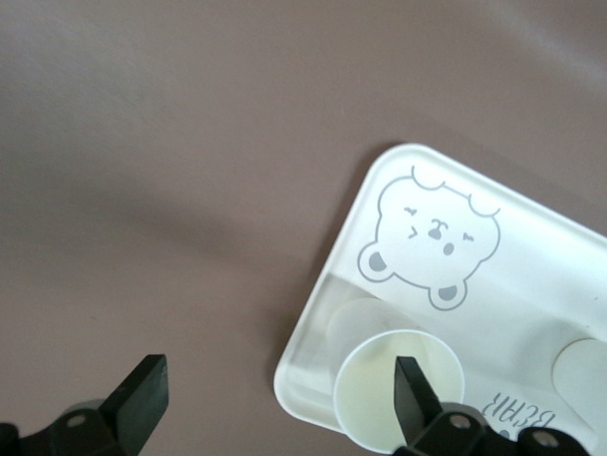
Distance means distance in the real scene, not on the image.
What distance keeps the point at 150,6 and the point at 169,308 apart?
0.666 ft

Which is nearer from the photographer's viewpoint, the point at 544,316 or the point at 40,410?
the point at 40,410

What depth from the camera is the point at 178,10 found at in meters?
0.25

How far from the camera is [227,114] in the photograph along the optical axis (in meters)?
0.26

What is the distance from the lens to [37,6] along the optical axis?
241 millimetres

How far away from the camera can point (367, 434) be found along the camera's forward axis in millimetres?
218

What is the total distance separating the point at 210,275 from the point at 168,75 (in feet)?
0.46

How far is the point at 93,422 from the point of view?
104 millimetres

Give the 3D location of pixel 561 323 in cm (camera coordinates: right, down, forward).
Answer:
(21.2, 7.9, 31.3)

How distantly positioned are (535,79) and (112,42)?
295 mm

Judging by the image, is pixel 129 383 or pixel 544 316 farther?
pixel 544 316

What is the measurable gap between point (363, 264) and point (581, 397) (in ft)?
0.66

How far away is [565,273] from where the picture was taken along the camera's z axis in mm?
306

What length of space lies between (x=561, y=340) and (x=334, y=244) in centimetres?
21.2

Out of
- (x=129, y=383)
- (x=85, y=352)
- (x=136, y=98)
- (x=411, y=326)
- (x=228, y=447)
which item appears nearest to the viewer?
(x=129, y=383)

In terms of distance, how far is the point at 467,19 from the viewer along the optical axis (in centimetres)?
26.9

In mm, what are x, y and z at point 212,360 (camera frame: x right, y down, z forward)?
(-68, 99, 289)

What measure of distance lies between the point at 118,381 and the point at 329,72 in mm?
270

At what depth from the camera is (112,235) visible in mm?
267

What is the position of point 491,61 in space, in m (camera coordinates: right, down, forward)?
(0.135, -0.119, 0.275)

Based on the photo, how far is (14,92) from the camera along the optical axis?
247 mm

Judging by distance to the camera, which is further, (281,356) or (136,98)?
(281,356)

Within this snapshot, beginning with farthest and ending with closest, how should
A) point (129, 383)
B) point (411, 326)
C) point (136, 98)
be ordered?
point (136, 98) > point (411, 326) > point (129, 383)
